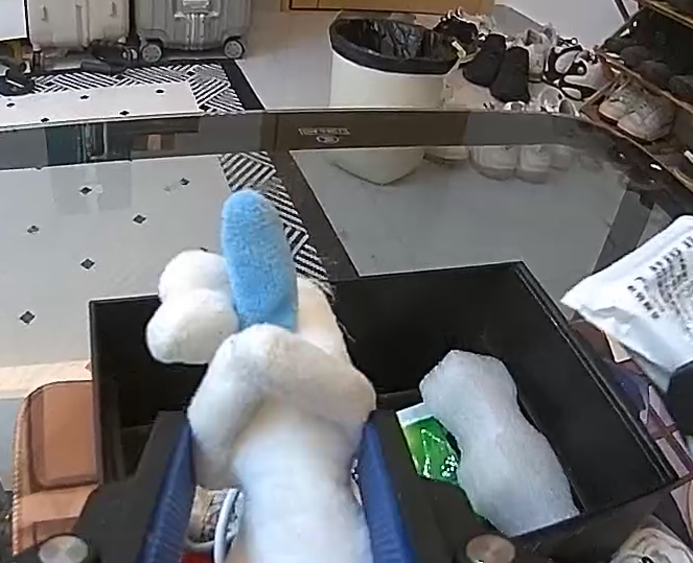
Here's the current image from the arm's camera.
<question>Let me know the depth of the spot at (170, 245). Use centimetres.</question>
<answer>In camera coordinates, the spot at (170, 245) has a depth of 38.0cm.</answer>
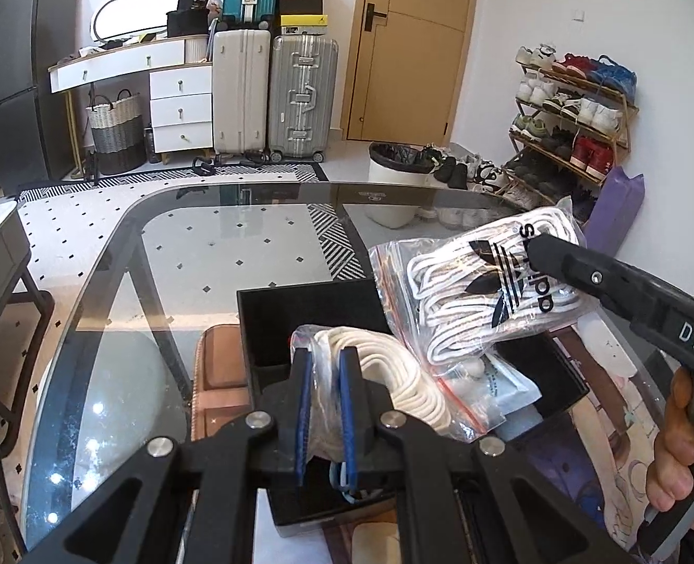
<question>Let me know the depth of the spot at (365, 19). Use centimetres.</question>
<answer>In camera coordinates, the spot at (365, 19) has a depth of 162.1cm.</answer>
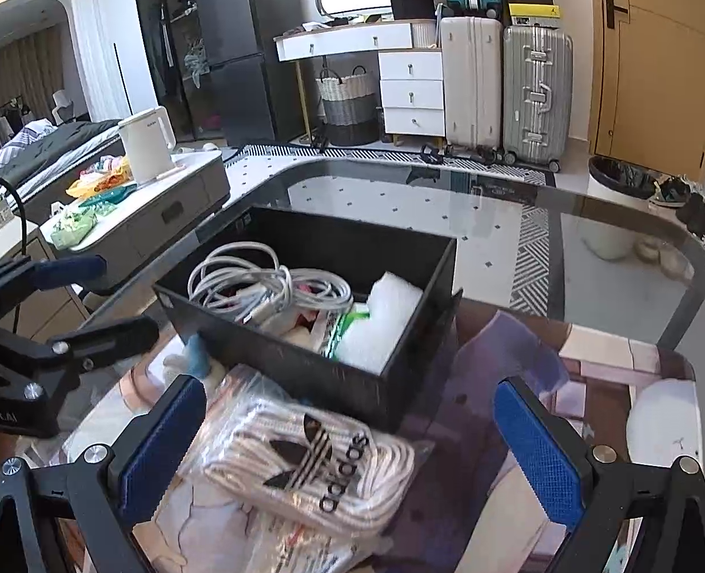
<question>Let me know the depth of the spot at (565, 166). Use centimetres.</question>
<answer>In camera coordinates, the spot at (565, 166) has a depth of 157.0cm.</answer>
